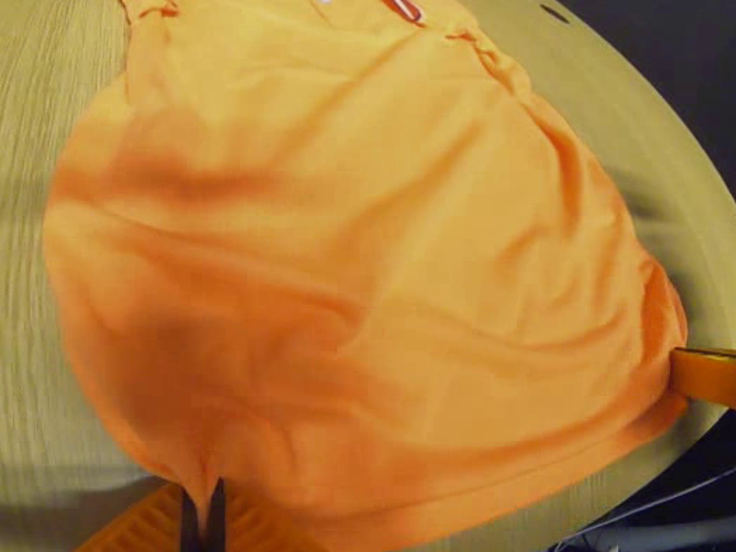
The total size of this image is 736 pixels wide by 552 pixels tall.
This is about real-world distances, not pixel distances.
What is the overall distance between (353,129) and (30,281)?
16.7 cm

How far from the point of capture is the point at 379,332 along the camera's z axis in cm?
17.0

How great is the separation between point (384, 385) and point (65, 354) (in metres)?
0.116

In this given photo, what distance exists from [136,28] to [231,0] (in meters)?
0.078

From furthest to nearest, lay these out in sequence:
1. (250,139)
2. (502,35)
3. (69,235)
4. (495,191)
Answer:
(502,35) → (495,191) → (250,139) → (69,235)

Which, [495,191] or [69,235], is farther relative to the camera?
[495,191]

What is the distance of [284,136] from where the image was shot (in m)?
0.197

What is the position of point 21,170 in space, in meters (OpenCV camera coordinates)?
(-0.143, -0.057, 0.146)

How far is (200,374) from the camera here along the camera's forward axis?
0.463ft

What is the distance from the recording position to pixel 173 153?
0.558 feet

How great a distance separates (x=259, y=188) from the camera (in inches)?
6.99

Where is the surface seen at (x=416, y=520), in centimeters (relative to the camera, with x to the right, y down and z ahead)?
(2.8, 10.5, 15.4)

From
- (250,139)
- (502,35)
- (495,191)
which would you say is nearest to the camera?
(250,139)

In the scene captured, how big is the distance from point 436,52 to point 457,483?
0.980ft

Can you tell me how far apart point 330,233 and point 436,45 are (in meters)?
0.222

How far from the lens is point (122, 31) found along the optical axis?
0.209 metres

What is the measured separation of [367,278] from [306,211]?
40 mm

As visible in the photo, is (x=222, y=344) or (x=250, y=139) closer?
(x=222, y=344)

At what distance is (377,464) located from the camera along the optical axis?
0.151m

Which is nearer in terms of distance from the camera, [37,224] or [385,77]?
[37,224]

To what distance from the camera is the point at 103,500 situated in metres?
0.113

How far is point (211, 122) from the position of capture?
0.610ft

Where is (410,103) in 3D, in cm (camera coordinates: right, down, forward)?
(3.2, -11.0, 24.3)
